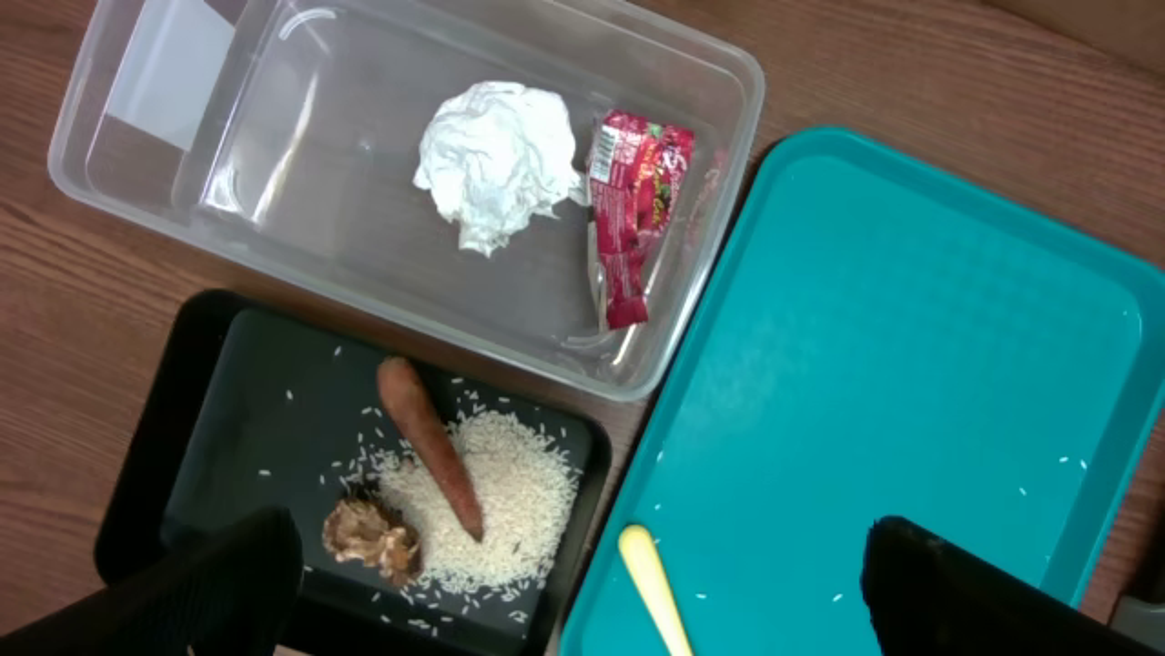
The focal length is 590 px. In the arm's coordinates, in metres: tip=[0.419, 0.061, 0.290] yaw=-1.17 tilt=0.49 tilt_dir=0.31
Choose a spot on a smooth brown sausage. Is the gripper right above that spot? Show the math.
Smooth brown sausage: at (406, 401)
Spot straight below the gripper: (561, 394)
Offset right in the image ≈ -0.094 m
Offset up in the image ≈ -0.002 m
Image right, in the arm's axes = (cos(yaw), sin(yaw)) = (cos(-1.17), sin(-1.17)) = (0.390, -0.921)
Image up, in the arm's axes = (-sin(yaw), cos(yaw)) = (0.921, 0.390)
Move = offset right * image right + offset up * image up = -0.094 * (0.390, -0.921) + (-0.002) * (0.921, 0.390) = (-0.039, 0.086) m
Target = tip + move = (0.419, 0.061) + (-0.039, 0.086) = (0.380, 0.147) m
Length of the move = sqrt((-0.039)^2 + 0.086^2) = 0.094 m
Lined up (within 0.02 m)? 0.094 >= 0.02, so no
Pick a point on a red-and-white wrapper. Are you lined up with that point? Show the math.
Red-and-white wrapper: at (641, 152)
Spot straight below the gripper: (561, 394)
Offset right in the image ≈ 0.048 m
Offset up in the image ≈ 0.151 m
Image right, in the arm's axes = (cos(yaw), sin(yaw)) = (cos(-1.17), sin(-1.17)) = (0.390, -0.921)
Image up, in the arm's axes = (-sin(yaw), cos(yaw)) = (0.921, 0.390)
Move = offset right * image right + offset up * image up = 0.048 * (0.390, -0.921) + 0.151 * (0.921, 0.390) = (0.158, 0.015) m
Target = tip + move = (0.419, 0.061) + (0.158, 0.015) = (0.577, 0.076) m
Length of the move = sqrt(0.158^2 + 0.015^2) = 0.159 m
Lined up (within 0.02 m)? 0.159 >= 0.02, so no
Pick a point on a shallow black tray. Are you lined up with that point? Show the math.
Shallow black tray: at (224, 429)
Spot straight below the gripper: (561, 394)
Offset right in the image ≈ -0.219 m
Offset up in the image ≈ -0.024 m
Image right, in the arm's axes = (cos(yaw), sin(yaw)) = (cos(-1.17), sin(-1.17)) = (0.390, -0.921)
Image up, in the arm's axes = (-sin(yaw), cos(yaw)) = (0.921, 0.390)
Move = offset right * image right + offset up * image up = -0.219 * (0.390, -0.921) + (-0.024) * (0.921, 0.390) = (-0.108, 0.192) m
Target = tip + move = (0.419, 0.061) + (-0.108, 0.192) = (0.311, 0.253) m
Length of the move = sqrt((-0.108)^2 + 0.192^2) = 0.220 m
Lined up (within 0.02 m)? 0.220 >= 0.02, so no
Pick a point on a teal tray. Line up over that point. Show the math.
Teal tray: at (916, 376)
Spot straight below the gripper: (561, 394)
Offset right in the image ≈ 0.239 m
Offset up in the image ≈ 0.013 m
Image right, in the arm's axes = (cos(yaw), sin(yaw)) = (cos(-1.17), sin(-1.17)) = (0.390, -0.921)
Image up, in the arm's axes = (-sin(yaw), cos(yaw)) = (0.921, 0.390)
Move = offset right * image right + offset up * image up = 0.239 * (0.390, -0.921) + 0.013 * (0.921, 0.390) = (0.105, -0.215) m
Target = tip + move = (0.419, 0.061) + (0.105, -0.215) = (0.524, -0.154) m
Length of the move = sqrt(0.105^2 + (-0.215)^2) = 0.239 m
Lined up before moving (within 0.02 m)? 0.239 >= 0.02, so no
